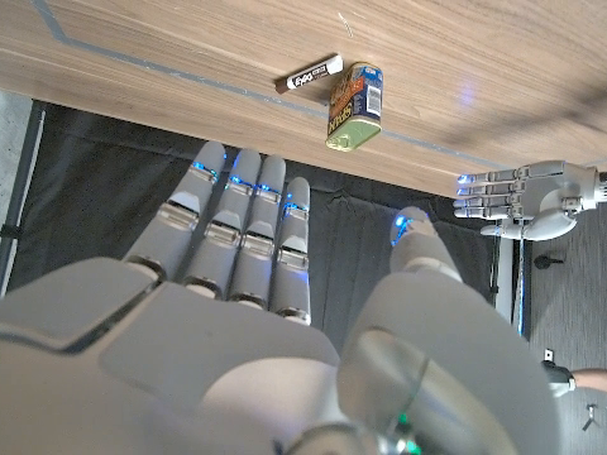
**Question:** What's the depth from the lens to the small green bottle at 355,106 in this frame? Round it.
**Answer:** about 40 centimeters

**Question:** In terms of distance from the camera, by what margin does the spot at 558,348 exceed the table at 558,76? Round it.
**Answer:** about 127 centimeters

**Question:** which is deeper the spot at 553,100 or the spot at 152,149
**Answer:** the spot at 152,149

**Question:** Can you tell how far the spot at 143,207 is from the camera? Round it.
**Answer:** about 67 centimeters

